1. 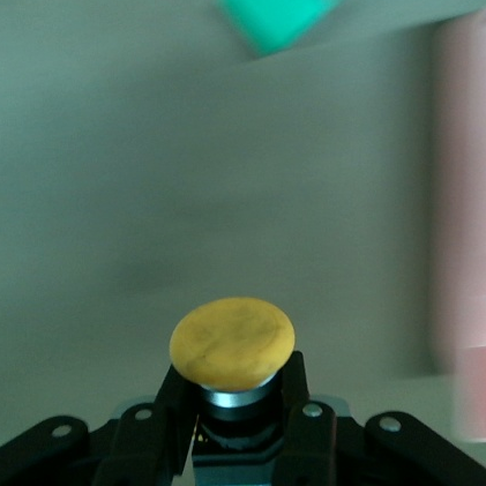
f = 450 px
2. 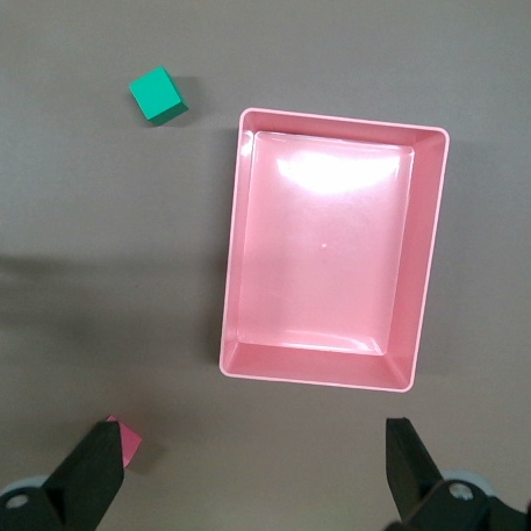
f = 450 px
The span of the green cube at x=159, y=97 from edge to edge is 5.4 cm.
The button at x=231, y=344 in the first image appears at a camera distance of 15.1 cm.
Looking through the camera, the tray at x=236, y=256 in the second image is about 57.6 cm away.
